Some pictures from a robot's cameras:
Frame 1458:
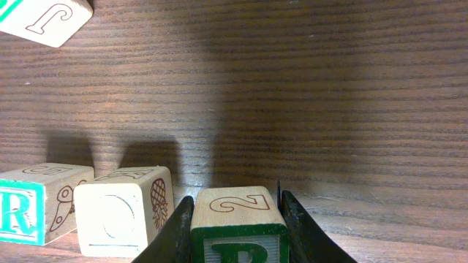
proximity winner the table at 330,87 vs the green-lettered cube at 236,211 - The green-lettered cube
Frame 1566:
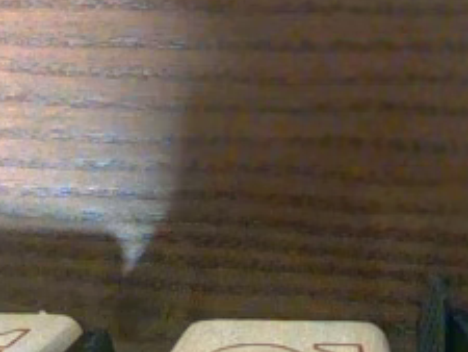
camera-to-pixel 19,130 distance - 4.1 inches
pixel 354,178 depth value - 3.8 inches
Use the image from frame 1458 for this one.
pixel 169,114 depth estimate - 4.7 inches
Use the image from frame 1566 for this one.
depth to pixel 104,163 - 4.1 inches
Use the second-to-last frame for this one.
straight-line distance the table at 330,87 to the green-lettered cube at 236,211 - 2.8 inches
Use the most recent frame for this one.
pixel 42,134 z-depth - 4.1 inches
